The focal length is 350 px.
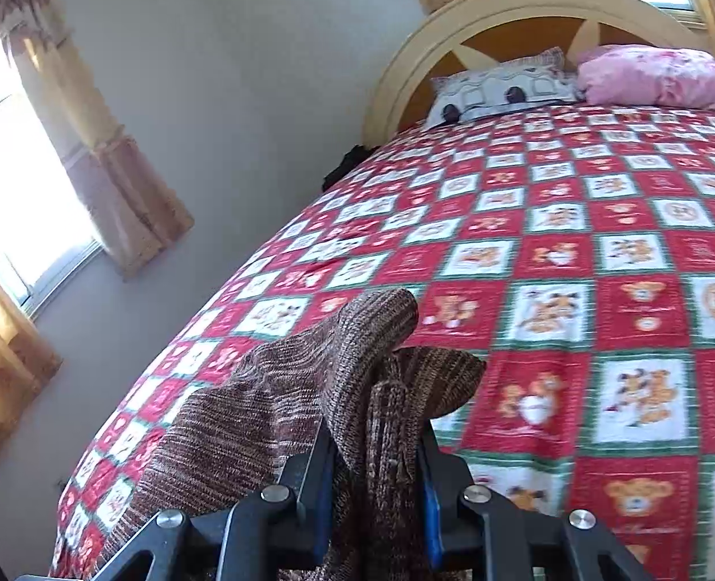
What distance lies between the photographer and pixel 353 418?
95 millimetres

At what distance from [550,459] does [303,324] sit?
1.162ft

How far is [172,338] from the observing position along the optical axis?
135.9 centimetres

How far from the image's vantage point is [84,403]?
3.370 feet

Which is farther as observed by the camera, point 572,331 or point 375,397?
point 572,331

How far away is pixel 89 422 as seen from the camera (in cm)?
102.3

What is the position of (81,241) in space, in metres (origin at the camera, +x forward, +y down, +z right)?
(1.145, -0.252, -1.169)

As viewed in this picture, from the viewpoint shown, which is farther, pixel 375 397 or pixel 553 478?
pixel 553 478

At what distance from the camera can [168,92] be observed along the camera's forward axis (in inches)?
53.59

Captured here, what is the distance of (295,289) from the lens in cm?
57.9

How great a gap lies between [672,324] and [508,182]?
0.42m

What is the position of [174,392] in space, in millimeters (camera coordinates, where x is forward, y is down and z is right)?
(496, 156, -298)

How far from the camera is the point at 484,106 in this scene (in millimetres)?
1099

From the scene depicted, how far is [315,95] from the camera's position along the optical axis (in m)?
1.75

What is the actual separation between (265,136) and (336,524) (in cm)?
206.6

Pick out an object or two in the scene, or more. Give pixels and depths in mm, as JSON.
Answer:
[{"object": "knit", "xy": [368, 353], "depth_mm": 111}]

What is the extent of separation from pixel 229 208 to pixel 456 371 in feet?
5.63

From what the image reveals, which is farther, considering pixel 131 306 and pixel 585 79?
pixel 131 306
